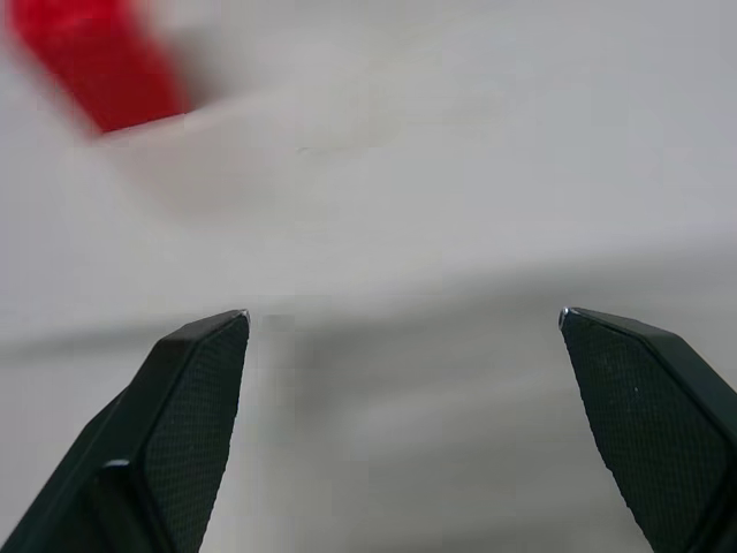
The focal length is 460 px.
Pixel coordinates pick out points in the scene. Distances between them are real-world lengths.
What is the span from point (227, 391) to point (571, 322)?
0.072m

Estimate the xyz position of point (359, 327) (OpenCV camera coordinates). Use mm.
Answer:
(-1, 13, 113)

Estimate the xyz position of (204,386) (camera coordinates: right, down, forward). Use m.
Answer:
(-0.026, 0.018, 0.075)

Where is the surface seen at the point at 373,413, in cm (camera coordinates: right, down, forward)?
(0.3, 3.1, 10.2)

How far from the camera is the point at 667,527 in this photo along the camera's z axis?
2.55 inches

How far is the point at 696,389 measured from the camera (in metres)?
0.064

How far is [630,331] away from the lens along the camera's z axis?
0.253ft

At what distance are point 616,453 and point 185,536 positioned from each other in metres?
0.073

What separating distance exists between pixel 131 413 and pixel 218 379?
0.069 feet

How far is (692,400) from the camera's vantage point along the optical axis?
0.207ft

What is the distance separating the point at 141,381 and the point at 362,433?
0.164 feet

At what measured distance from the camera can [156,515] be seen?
61 mm

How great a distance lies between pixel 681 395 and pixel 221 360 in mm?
74

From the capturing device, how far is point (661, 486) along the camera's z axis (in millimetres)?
68

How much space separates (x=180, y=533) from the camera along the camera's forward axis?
0.067 metres

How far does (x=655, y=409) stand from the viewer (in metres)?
0.070

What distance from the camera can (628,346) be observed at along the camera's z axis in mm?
76
